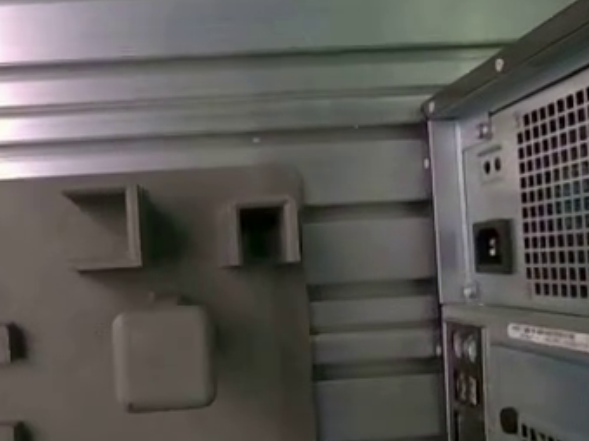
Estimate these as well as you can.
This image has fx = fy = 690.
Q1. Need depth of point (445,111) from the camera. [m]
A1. about 0.341 m

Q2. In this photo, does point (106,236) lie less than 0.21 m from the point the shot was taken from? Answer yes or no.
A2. no

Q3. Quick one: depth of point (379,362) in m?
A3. about 0.355 m

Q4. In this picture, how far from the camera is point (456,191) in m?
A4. about 0.352 m

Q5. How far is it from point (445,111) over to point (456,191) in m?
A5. about 0.040 m

